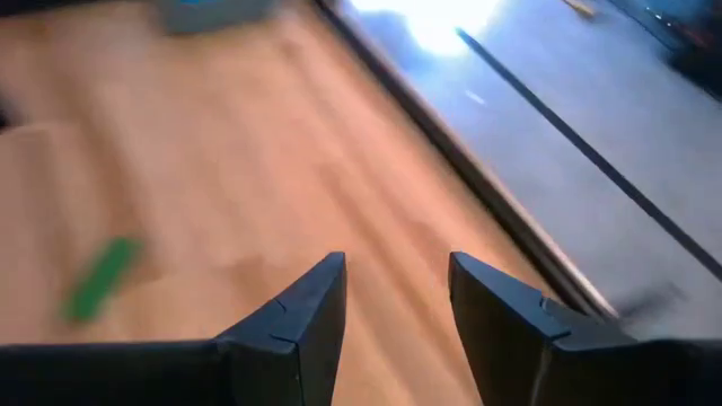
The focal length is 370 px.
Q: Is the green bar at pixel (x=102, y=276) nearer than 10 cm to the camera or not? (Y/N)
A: N
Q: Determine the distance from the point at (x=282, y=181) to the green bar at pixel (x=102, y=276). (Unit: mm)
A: 184 mm
